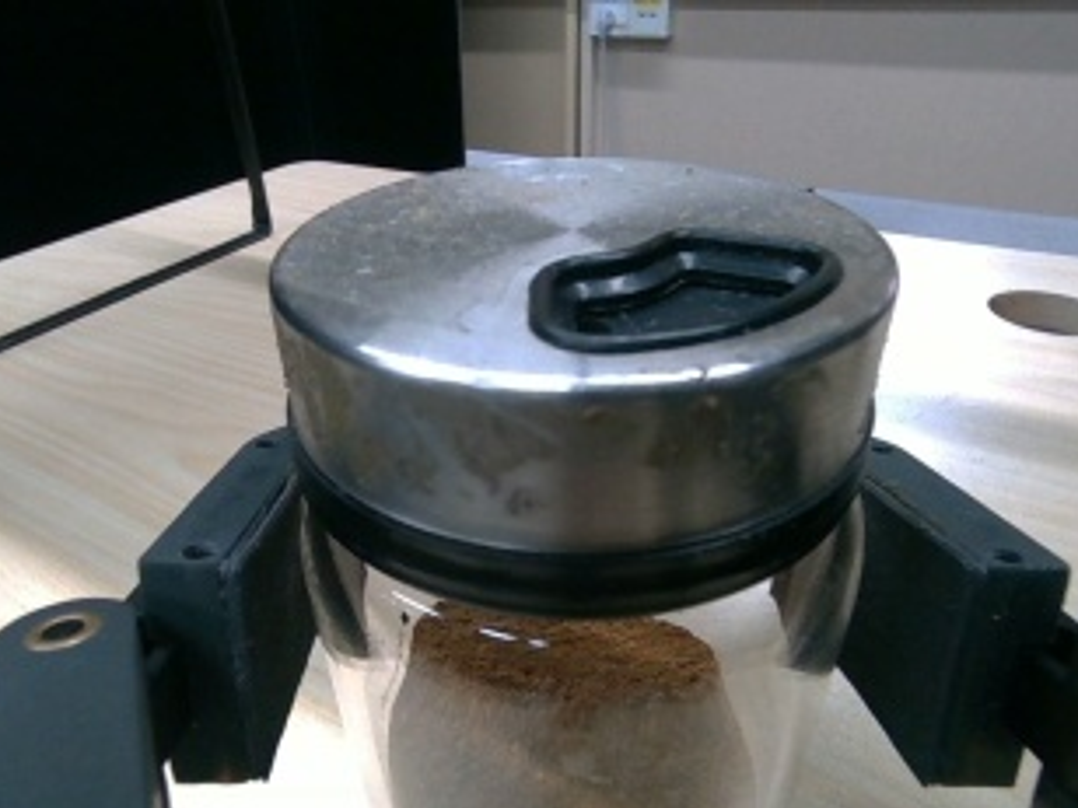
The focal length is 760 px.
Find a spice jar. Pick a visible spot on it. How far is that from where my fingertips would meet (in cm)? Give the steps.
Where the fingertips would meet: pixel (556, 464), depth ≈ 11.2 cm
Spice jar: pixel (582, 330), depth ≈ 4.7 cm
Ahead = object depth − fingertip depth = 4.7 − 11.2 = -6.5 cm
Right of the fingertips ≈ -0.3 cm
Down from the fingertips ≈ -1.2 cm
Straight-line distance = √(ahead² + right² + down²) = √((-6.5)² + (-0.3)² + (-1.2)²) = 6.6 cm
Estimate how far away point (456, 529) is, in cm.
4.8
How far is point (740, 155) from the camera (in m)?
1.578
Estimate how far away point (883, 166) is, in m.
1.439
